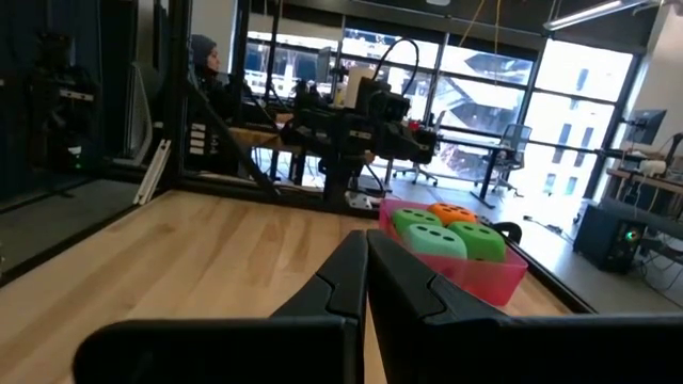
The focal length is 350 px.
[request] Estimate, in the real 3D scene, the distance from the spot at (x=267, y=36) to the spot at (x=578, y=251). (in meters) Tell me briefly.
[reply] 4.25 m or so.
[request] Would you say the spot at (x=578, y=251) sits under 2.6 m away from the camera?
[reply] No
[request] Is it the spot at (x=267, y=36) or the spot at (x=136, y=315) that's closer to the camera? Tell me briefly.
[reply] Closer: the spot at (x=136, y=315)
[request] Which is further off, the spot at (x=661, y=244) or the spot at (x=591, y=174)? Tell me briefly.
[reply] The spot at (x=591, y=174).
[request] From this vantage point, how far off is the spot at (x=629, y=91), in meters? Tell me briefly.
[reply] 4.30 m, roughly.
[request] For this image, determine the depth of the spot at (x=556, y=41). (in meters) Answer in a sentence.
[reply] I'd say 4.50 m.
